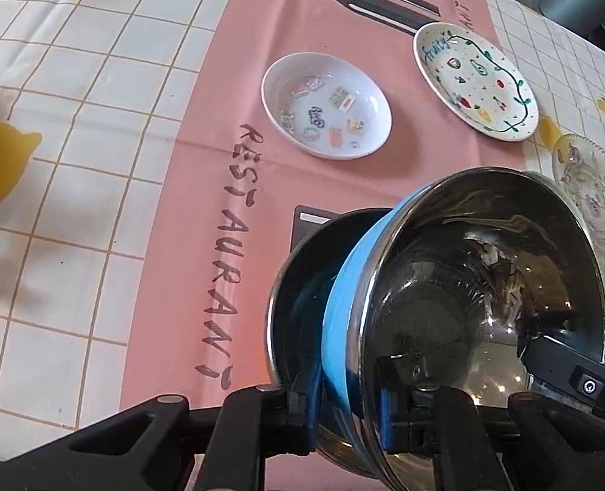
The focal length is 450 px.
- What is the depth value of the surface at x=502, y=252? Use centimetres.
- That's 17.5cm.
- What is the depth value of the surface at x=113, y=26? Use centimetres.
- That's 29.7cm.
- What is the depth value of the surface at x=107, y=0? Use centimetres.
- That's 30.5cm.
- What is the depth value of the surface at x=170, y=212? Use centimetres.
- That's 25.8cm.
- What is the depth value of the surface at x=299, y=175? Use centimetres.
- That's 29.4cm.
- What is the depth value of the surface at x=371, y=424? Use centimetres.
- That's 11.9cm.
